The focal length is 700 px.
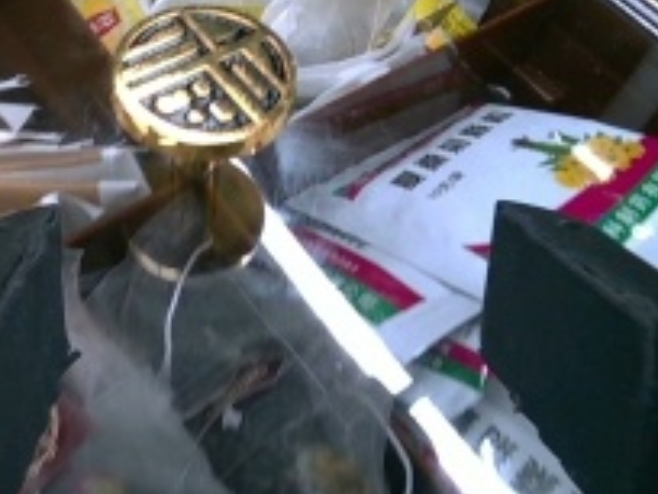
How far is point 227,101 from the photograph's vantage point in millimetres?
117

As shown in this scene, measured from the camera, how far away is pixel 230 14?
0.125m

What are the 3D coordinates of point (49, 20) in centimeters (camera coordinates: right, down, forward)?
(-7.6, -6.1, 17.8)

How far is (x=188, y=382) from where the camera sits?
0.122m

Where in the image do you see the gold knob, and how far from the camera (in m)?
[204,85], 0.117 m

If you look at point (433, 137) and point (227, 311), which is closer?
point (227, 311)

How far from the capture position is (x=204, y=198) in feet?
0.478

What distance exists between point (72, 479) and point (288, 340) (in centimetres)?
4.4

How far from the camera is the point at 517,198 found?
0.166 meters

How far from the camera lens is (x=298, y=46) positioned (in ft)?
0.595

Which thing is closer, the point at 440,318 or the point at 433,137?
the point at 440,318

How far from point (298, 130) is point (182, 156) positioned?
51 mm

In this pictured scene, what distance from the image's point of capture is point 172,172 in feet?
0.475

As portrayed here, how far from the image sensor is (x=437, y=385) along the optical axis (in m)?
0.143

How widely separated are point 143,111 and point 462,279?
74 mm

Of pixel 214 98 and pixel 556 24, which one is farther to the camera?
pixel 556 24

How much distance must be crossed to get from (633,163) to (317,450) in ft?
0.329

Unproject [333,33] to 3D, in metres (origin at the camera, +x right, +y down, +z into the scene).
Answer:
(0.001, -0.057, 0.186)
